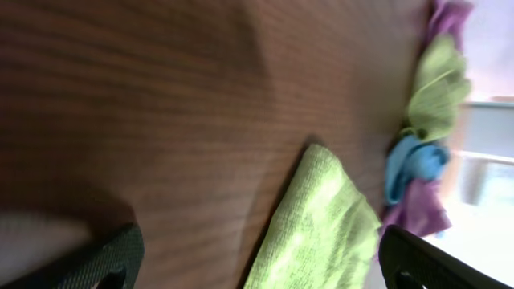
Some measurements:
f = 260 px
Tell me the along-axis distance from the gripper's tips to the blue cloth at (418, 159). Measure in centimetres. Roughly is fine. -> Something like 31 centimetres.
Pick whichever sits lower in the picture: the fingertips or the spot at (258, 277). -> In the picture, the spot at (258, 277) appears lower than the fingertips.
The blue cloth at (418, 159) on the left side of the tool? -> nope
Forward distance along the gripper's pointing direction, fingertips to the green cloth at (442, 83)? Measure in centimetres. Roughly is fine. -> Looks like 34 centimetres.
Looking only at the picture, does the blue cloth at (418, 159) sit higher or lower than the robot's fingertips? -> In the picture, the blue cloth at (418, 159) appears higher than the robot's fingertips.
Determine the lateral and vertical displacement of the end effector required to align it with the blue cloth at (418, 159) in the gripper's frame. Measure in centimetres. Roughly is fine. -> You'd move 27 centimetres to the right and 14 centimetres down.
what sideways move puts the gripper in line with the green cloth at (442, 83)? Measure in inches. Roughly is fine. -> Just about 11 inches to the right.
